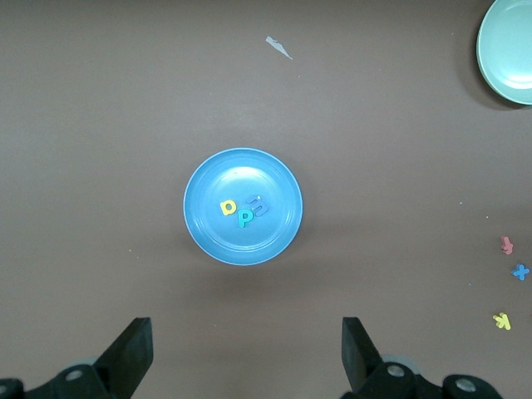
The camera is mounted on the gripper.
pre-approach fingertip alignment for the blue plate at <243, 203>: left by 0.034m / up by 0.028m
tool tip to the blue plate at <243, 203> along axis: 0.393m
